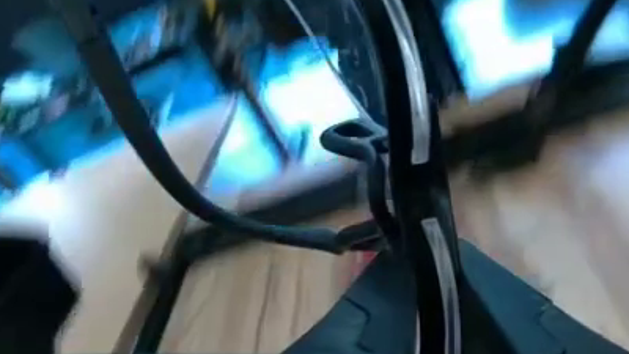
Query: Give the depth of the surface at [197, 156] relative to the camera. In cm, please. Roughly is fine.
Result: That's 112 cm.
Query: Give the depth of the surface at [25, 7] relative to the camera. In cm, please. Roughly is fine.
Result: That's 301 cm.
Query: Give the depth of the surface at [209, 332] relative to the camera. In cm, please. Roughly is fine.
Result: That's 61 cm.
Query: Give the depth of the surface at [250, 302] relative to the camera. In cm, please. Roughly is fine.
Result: That's 62 cm.
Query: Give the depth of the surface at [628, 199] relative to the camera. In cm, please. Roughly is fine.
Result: That's 46 cm.
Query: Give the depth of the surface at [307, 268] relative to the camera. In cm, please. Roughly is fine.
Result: That's 62 cm.
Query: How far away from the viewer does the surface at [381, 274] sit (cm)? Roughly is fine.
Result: It's roughly 8 cm from the lens.
